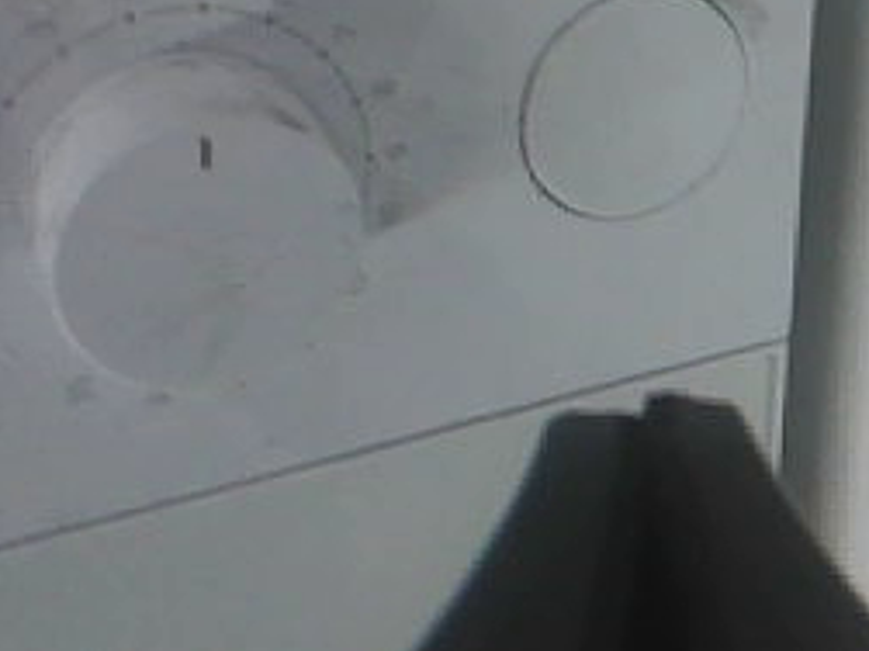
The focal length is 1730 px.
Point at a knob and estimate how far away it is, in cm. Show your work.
Position in the image: (199, 202)
Endpoints: (175, 52), (220, 389)
Size in the image = √((220 - 175)² + (389 - 52)²) = 340 px
Physical size ≈ 4.1 cm
Distance = focal length × physical size / size in the image = 1730 × 4.1 / 340 = 20.9 cm
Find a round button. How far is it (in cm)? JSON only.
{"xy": [638, 88], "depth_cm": 23.6}
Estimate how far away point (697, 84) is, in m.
0.241
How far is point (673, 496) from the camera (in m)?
0.100
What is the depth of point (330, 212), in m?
0.206
